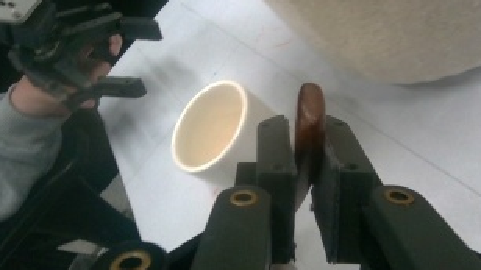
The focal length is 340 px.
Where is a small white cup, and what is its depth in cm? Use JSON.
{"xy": [213, 139], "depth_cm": 23.4}
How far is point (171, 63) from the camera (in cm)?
43.3
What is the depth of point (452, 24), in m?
0.146
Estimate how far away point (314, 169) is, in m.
0.094
